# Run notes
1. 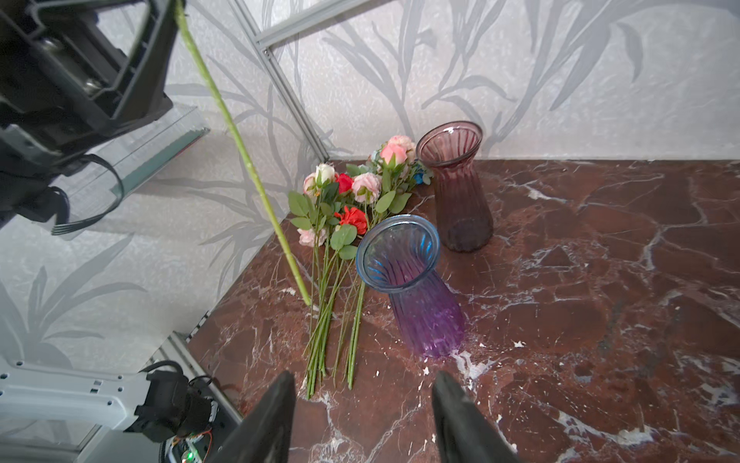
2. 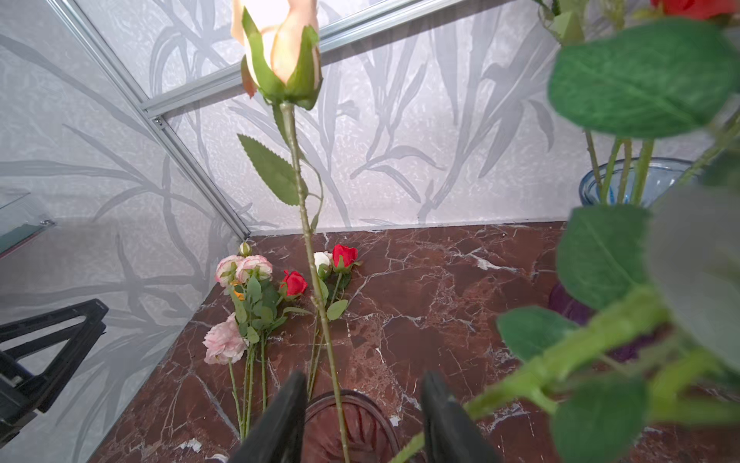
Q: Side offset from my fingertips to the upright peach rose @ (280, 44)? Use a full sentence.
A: To line the gripper up with the upright peach rose @ (280, 44), it needs to move 3.6 centimeters to the left.
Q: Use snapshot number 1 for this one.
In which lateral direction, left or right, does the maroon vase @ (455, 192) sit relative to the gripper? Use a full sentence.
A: With the gripper as reference, the maroon vase @ (455, 192) sits to the right.
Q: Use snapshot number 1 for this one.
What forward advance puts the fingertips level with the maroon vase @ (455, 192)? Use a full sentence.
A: Depth-wise, along the approach, the maroon vase @ (455, 192) lies in front of the fingers by 34.2 centimeters.
